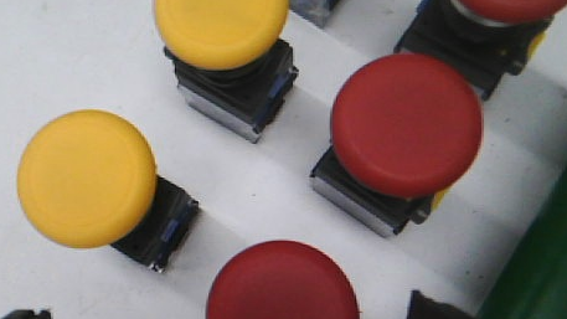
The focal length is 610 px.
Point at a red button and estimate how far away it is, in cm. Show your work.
Position in the image: (282, 307)
Edge pixels: (206, 318), (357, 318)
Size in pixels = 357 - 206 = 151 px
Real size ≈ 3.7 cm
Distance from the camera = focal length * real size / size in pixels = 610 * 3.7 / 151 = 14.9 cm
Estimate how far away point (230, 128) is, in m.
0.23
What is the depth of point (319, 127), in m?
0.23
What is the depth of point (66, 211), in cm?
16.0
